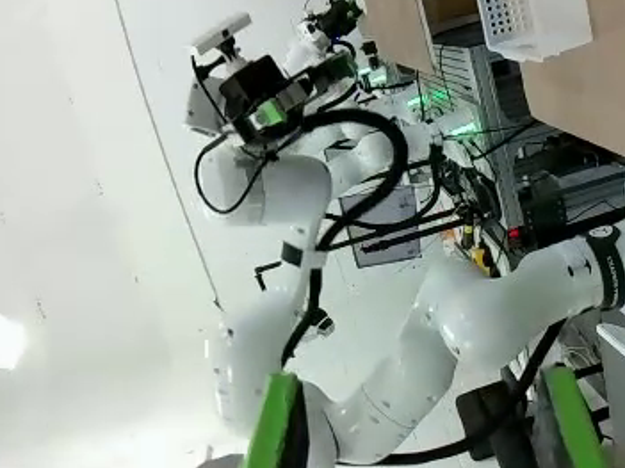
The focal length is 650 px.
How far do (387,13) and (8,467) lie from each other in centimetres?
419.8

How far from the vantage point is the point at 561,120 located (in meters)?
0.880

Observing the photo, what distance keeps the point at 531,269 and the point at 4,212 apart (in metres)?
4.534

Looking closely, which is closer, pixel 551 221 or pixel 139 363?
pixel 551 221

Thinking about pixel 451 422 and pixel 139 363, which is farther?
pixel 139 363

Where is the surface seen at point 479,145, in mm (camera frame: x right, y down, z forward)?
(521, -281, 1965)

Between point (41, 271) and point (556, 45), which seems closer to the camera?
point (556, 45)

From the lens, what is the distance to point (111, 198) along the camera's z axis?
4640mm

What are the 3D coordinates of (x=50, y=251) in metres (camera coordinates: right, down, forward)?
(-2.018, 0.135, 4.703)

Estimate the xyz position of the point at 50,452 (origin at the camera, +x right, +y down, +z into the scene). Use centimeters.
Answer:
(-201.1, 162.8, 443.4)

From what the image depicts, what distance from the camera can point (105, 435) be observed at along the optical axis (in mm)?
4543

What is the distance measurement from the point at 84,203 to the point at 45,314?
3.244 ft

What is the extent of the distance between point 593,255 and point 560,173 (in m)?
1.529

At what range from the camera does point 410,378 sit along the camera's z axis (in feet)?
2.746

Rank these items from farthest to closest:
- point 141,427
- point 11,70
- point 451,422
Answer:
1. point 141,427
2. point 11,70
3. point 451,422

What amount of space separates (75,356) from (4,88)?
2.192 meters

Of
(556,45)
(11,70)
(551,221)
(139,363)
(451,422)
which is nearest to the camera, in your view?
(556,45)

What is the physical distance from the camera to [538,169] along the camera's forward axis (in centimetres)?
227.8

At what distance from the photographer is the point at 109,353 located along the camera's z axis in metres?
5.057

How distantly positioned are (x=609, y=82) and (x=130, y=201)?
433.0 cm

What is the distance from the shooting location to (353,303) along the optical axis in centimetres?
468.1

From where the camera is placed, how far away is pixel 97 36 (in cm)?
421.1

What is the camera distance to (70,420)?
4.782 meters
